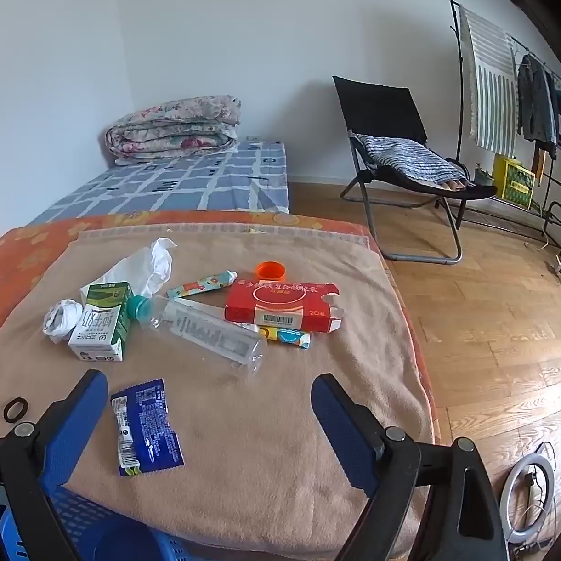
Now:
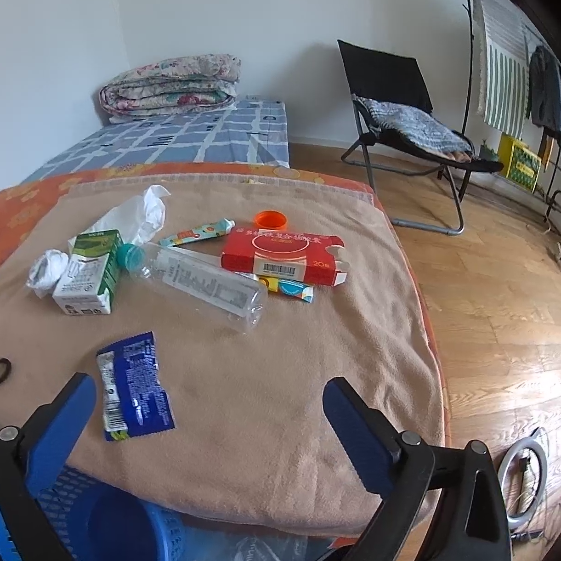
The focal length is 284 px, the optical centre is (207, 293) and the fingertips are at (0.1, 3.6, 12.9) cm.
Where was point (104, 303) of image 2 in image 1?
[116, 351]
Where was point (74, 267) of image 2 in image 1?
[88, 317]
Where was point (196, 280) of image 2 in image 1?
[202, 330]
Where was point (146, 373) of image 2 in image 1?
[157, 416]
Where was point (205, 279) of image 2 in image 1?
[209, 329]
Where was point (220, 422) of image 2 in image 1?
[224, 459]
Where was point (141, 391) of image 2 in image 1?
[153, 432]
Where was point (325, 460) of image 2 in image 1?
[321, 490]
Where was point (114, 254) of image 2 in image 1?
[125, 306]
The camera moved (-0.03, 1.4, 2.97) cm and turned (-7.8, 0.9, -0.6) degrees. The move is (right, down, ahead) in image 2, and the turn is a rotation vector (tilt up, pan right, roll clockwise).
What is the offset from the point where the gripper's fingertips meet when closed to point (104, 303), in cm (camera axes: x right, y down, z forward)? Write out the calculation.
Same point in image 1: (116, 351)
Lens distortion: small
Without the rotation = (116, 351) rotated by (7.8, -0.9, 0.6) degrees = (112, 311)
Shift in x = 112 − 104 = 8 px, too small to triangulate
Depth ≈ 30.5 cm
Right of the camera ≈ -11.7 cm
Down from the camera ≈ 1.0 cm
From the fingertips = (right, down, depth) − fingertips = (-11.7, 1.0, 30.5) − (0.1, 3.6, 12.9) = (-11.8, -2.6, 17.6) cm
Between the fingers? no
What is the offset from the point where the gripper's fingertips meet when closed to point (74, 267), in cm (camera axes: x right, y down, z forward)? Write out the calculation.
Same point in image 1: (88, 317)
Lens distortion: too large to triangulate
Depth ≈ 32.1 cm
Right of the camera ≈ -16.4 cm
Down from the camera ≈ -3.3 cm
From the fingertips = (right, down, depth) − fingertips = (-16.4, -3.3, 32.1) − (0.1, 3.6, 12.9) = (-16.5, -6.9, 19.2) cm
Between the fingers? no
